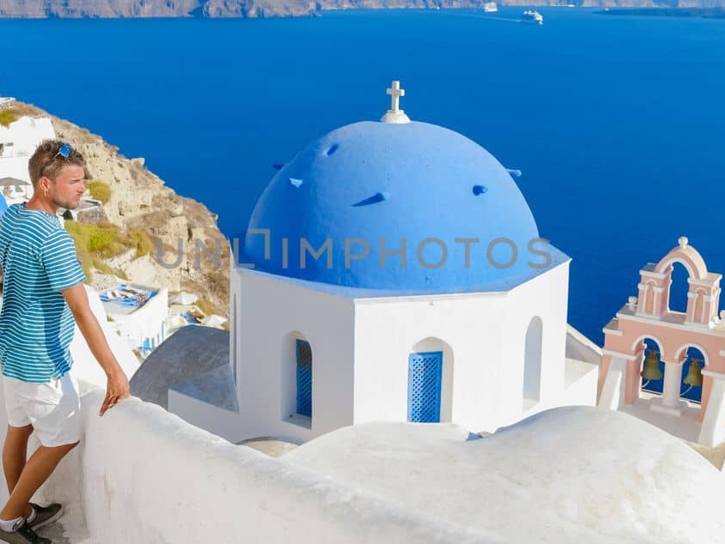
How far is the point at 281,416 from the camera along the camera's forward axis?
8667mm

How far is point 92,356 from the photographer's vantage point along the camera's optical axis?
4457 mm

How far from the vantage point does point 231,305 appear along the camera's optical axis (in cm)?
905

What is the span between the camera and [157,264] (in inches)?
1165

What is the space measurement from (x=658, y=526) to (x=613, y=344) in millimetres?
8003

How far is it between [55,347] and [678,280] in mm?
32686

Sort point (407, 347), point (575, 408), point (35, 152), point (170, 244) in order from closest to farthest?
point (35, 152), point (575, 408), point (407, 347), point (170, 244)

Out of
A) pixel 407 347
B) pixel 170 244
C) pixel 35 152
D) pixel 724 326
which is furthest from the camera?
pixel 170 244

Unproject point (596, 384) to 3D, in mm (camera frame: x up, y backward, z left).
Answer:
(-1289, -10974, -2681)

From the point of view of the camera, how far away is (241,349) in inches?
348

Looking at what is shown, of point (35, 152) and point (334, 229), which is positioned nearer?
point (35, 152)

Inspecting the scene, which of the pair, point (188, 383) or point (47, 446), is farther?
point (188, 383)

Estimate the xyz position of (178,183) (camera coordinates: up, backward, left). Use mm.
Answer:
(4489, -47921, 9269)

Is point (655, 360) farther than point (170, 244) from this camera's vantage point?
No

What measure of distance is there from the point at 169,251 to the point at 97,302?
2753 cm

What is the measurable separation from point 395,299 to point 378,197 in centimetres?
90

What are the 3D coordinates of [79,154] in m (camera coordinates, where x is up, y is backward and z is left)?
(0.43, -3.43, 1.02)

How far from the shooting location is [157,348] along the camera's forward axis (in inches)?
409

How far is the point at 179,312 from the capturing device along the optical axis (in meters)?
22.7

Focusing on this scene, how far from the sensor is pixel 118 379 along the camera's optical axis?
3.15m

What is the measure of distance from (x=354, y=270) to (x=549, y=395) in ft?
8.49

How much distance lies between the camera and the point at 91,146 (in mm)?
34376

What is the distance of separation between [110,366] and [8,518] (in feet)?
2.76
